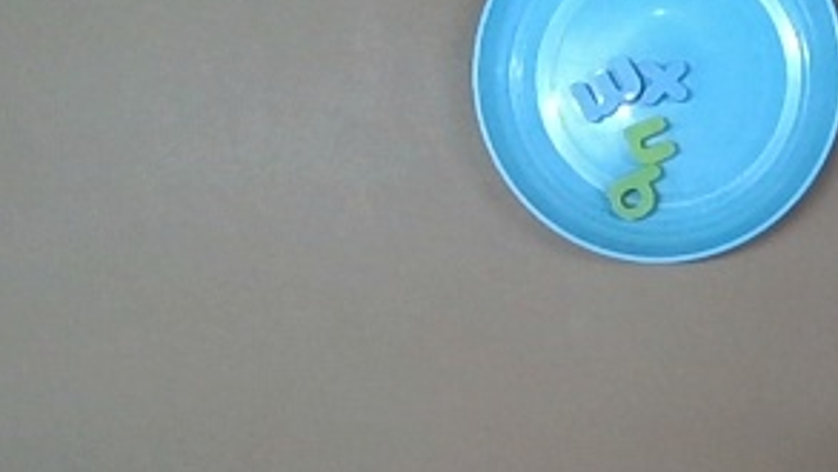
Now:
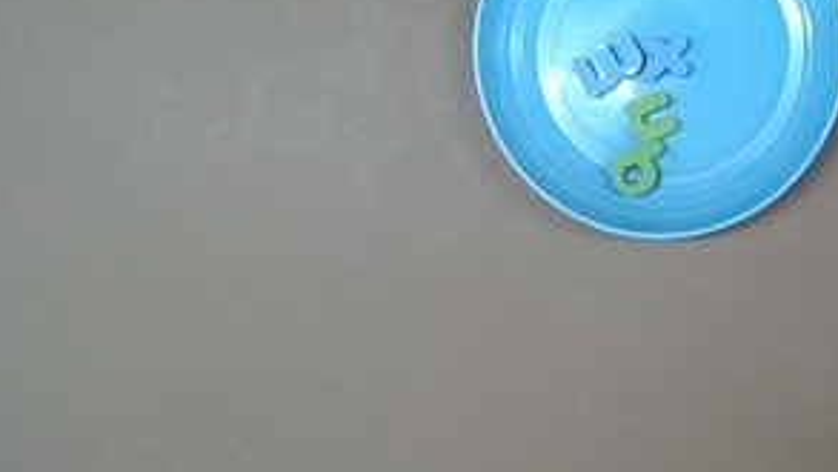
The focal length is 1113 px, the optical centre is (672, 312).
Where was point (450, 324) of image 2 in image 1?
[449, 347]
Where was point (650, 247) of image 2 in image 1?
[648, 270]
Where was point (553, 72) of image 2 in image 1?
[552, 97]
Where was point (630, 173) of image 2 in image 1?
[628, 197]
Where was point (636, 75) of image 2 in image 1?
[634, 100]
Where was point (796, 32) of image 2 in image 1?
[793, 58]
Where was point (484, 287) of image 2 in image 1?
[483, 310]
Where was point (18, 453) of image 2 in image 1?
out of view
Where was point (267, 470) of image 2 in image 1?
out of view
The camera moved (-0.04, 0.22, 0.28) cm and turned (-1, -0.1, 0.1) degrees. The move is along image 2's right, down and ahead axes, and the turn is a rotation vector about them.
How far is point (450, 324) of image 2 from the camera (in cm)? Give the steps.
In image 1: (449, 347)
Lens distortion: small
Without the rotation = (449, 347) rotated by (1, 0.1, -0.1) degrees = (451, 328)
Disparity in y = 328 − 324 = 4 px, too small to triangulate
Depth ≈ 63.0 cm
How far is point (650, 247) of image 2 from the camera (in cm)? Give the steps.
In image 1: (648, 270)
Lens distortion: small
Without the rotation = (648, 270) rotated by (1, 0.1, -0.1) degrees = (650, 251)
Disparity in y = 251 − 247 = 4 px, too small to triangulate
Depth ≈ 62.0 cm
